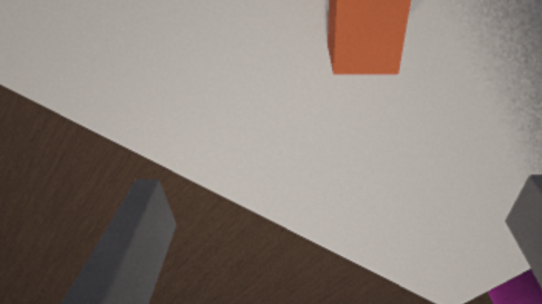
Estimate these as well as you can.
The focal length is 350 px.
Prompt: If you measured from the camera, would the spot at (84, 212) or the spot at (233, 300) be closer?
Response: the spot at (84, 212)

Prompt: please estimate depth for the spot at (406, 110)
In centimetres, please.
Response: 23.7 centimetres

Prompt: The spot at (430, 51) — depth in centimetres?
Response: 20.9 centimetres

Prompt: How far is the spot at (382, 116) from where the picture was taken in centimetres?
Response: 24.1 centimetres

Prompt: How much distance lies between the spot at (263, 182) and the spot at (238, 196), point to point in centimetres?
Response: 2.6 centimetres

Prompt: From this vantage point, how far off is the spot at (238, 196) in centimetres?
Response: 29.8 centimetres

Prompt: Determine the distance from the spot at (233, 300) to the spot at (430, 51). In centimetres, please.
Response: 209.2 centimetres

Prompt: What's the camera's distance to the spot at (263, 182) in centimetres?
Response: 28.6 centimetres

